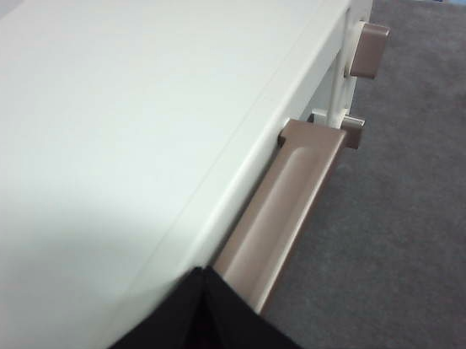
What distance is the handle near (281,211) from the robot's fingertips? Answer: approx 50mm
